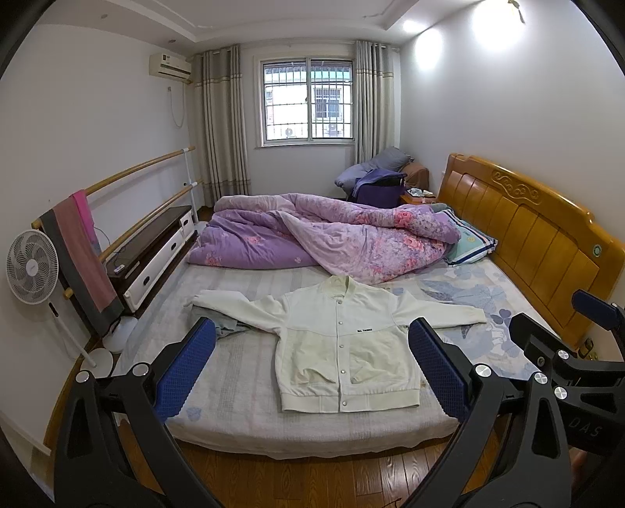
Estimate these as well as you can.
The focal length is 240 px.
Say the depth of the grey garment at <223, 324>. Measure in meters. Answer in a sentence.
From the lens, the grey garment at <223, 324> is about 0.87 m away.
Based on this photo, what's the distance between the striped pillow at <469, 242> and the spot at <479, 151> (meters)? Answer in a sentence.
The distance of the striped pillow at <469, 242> from the spot at <479, 151> is about 0.87 m.
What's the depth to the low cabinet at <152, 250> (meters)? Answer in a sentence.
Along the camera's viewing axis, the low cabinet at <152, 250> is 1.89 m out.
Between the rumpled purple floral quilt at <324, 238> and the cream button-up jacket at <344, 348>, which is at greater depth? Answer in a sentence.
Seen from the camera, of the rumpled purple floral quilt at <324, 238> and the cream button-up jacket at <344, 348> the further one is the rumpled purple floral quilt.
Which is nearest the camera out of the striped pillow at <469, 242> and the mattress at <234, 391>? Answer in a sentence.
Weighing the striped pillow at <469, 242> against the mattress at <234, 391> for camera distance, the nearer is the mattress.
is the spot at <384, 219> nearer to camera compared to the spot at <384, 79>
Yep.
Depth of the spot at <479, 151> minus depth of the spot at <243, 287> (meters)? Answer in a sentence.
The camera's distance to the spot at <479, 151> is greater than its distance to the spot at <243, 287> by 0.32 m.
